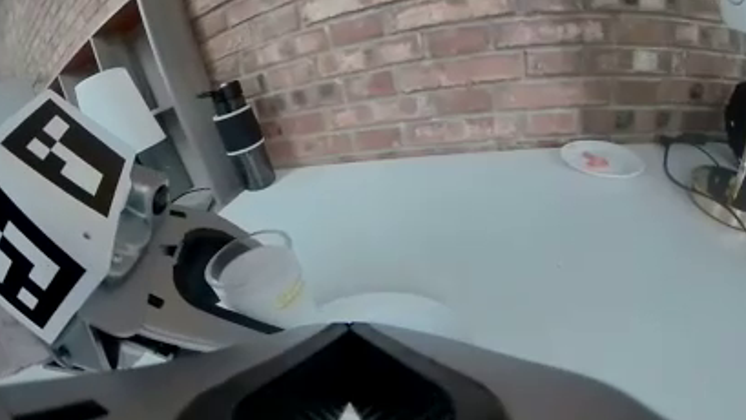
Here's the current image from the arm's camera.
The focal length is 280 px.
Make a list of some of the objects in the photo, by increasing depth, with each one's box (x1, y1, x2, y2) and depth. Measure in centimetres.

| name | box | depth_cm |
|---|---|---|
| white plate | [319, 292, 467, 340] | 25.4 |
| table lamp | [77, 68, 166, 153] | 41.1 |
| black bottle | [199, 80, 275, 190] | 55.1 |

